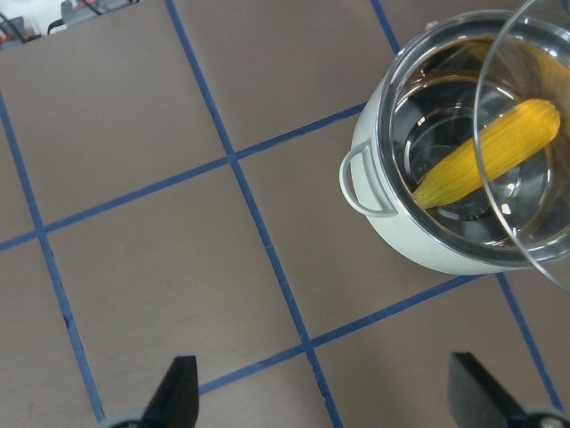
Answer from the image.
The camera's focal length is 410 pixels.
Along the viewing direction, how far away is the spot at pixel x=154, y=350 in cm?

Roughly 47.1 cm

I'd like the distance from the camera to the spot at pixel x=207, y=237. In cm, please.

Roughly 49.0 cm

How far away does the spot at pixel x=126, y=234 sit from the point where this was shot in cm?

Roughly 48.6 cm

